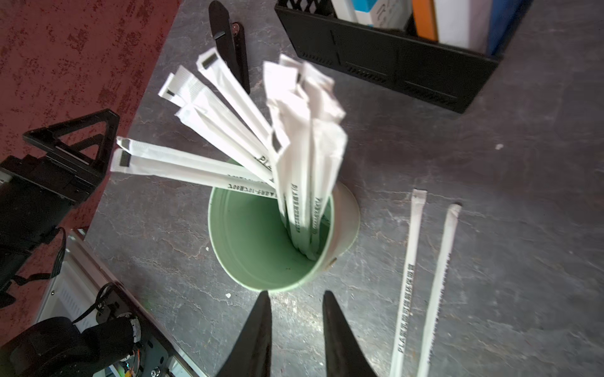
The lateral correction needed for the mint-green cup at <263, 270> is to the left.
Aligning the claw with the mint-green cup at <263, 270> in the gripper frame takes 3 centimeters left and 6 centimeters down.
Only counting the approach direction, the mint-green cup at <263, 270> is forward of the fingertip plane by 7 centimeters.
